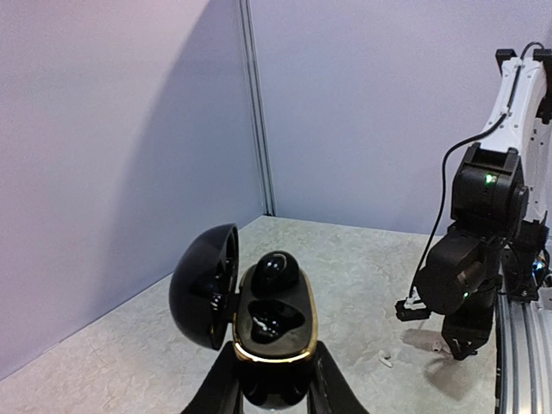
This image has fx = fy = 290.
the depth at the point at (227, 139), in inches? 33.8 in
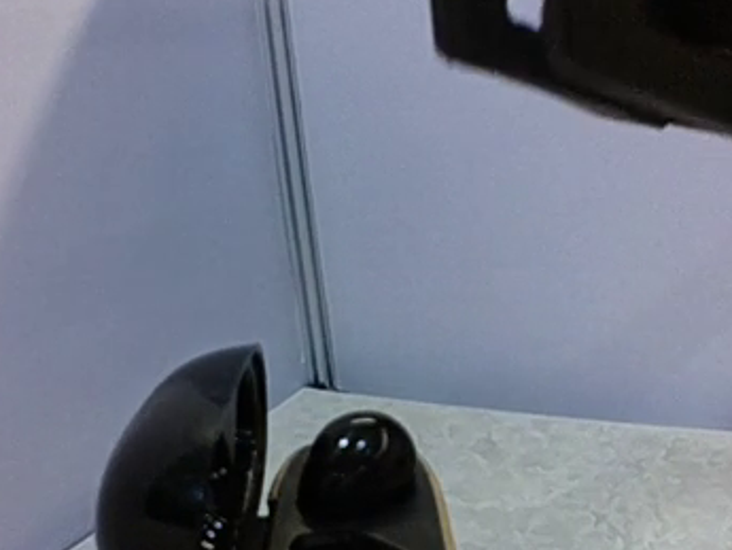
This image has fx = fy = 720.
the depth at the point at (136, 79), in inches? 29.0 in
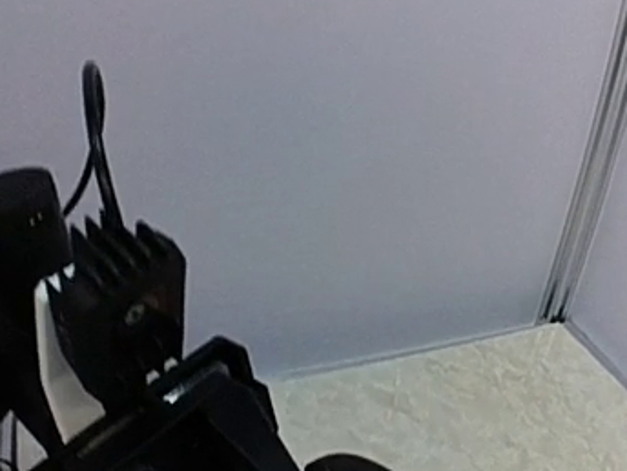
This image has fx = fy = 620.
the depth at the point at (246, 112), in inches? 23.0 in
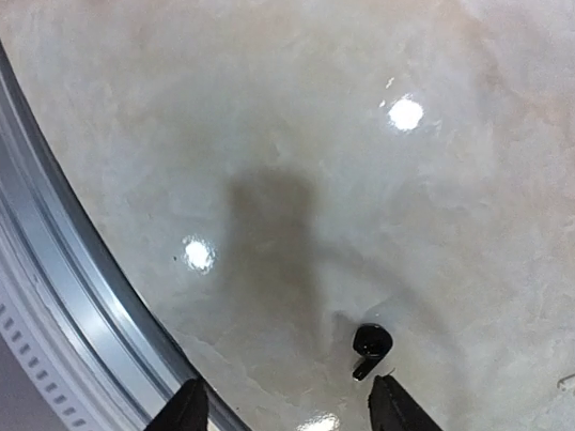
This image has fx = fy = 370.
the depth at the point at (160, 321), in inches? 7.1 in
